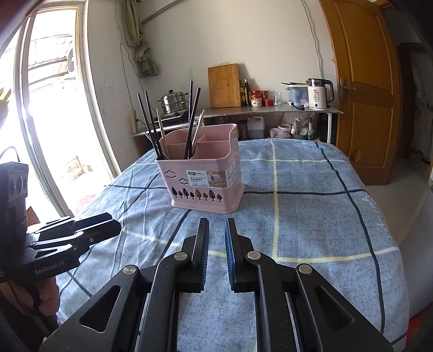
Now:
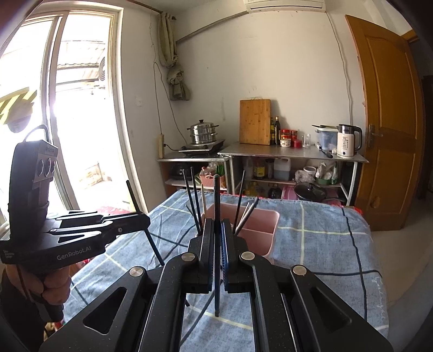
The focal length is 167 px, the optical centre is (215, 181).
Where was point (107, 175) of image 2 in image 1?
[87, 164]
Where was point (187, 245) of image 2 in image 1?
[155, 187]
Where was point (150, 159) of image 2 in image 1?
[124, 135]
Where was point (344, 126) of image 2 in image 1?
[313, 79]
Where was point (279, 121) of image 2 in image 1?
[248, 83]
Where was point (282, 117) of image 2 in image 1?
[251, 79]
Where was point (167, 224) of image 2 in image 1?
[137, 175]
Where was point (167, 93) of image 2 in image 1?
[136, 71]
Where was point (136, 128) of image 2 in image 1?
[108, 107]
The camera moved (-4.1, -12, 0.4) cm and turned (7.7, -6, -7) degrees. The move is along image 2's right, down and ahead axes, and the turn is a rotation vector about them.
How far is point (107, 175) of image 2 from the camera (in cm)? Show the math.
In image 1: (87, 164)
Lens distortion: too large to triangulate
Estimated depth ≈ 318.7 cm
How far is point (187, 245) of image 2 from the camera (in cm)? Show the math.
In image 1: (155, 187)
Lens distortion: too large to triangulate
Estimated depth ≈ 42.9 cm
